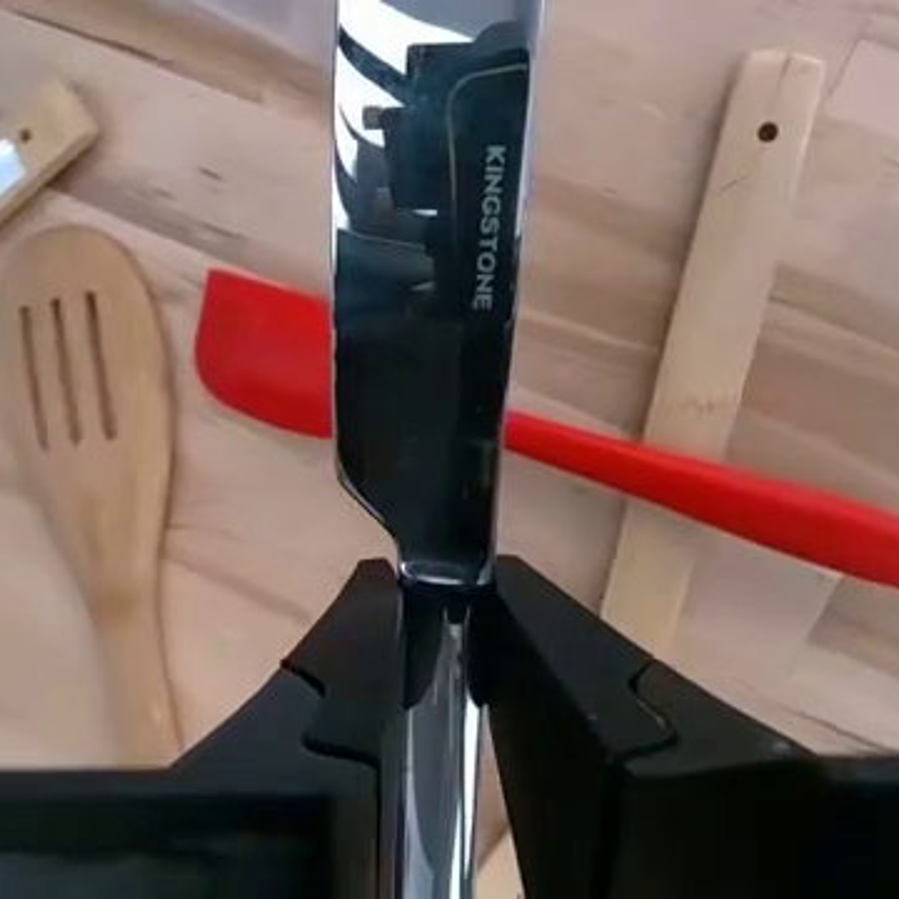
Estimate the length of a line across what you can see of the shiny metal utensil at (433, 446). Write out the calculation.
Physical span ≈ 1.7 cm
Edges: (339, 442), (498, 450)
Span in the image = √((498 - 339)² + (450 - 442)²) = 159 px
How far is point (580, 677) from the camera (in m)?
0.071
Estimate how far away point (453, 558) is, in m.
0.090
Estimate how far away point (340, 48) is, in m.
0.079
